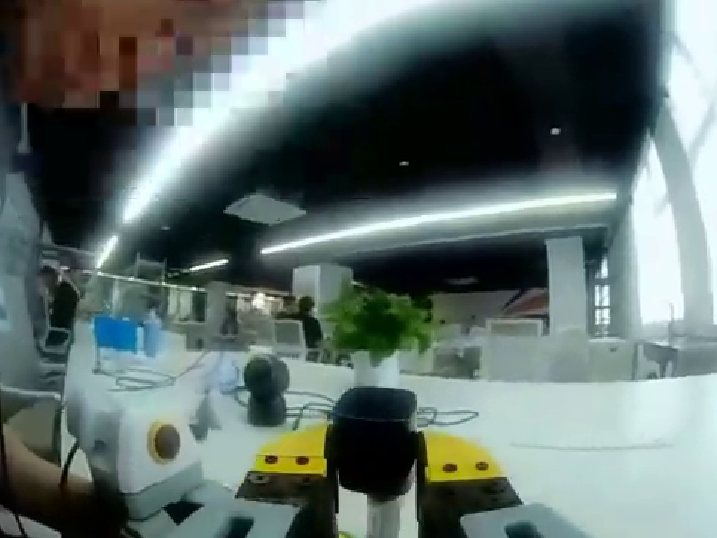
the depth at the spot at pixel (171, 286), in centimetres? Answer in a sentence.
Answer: The distance from the camera to the spot at pixel (171, 286) is 491.0 centimetres.
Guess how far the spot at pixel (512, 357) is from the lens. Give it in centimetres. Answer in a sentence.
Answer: The distance between the lens and the spot at pixel (512, 357) is 128.0 centimetres.
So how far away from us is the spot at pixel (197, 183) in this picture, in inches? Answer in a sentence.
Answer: From the viewpoint of this photo, the spot at pixel (197, 183) is 140.5 inches away.
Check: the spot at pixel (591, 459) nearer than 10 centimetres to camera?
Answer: No
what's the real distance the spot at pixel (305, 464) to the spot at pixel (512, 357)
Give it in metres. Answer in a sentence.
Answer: The Euclidean distance from the spot at pixel (305, 464) to the spot at pixel (512, 357) measures 1.443 metres.
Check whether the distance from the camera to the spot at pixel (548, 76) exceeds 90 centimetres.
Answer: Yes
